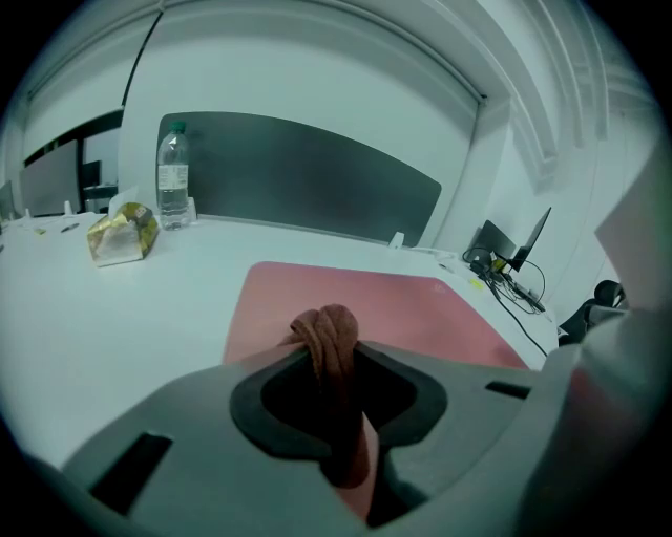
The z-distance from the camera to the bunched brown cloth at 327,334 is 0.101 m.
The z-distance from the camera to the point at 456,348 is 0.177 m.
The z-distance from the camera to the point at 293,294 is 0.198 m.
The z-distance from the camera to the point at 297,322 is 0.108 m.
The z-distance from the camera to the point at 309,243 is 0.352 m.
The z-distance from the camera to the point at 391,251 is 0.472 m.
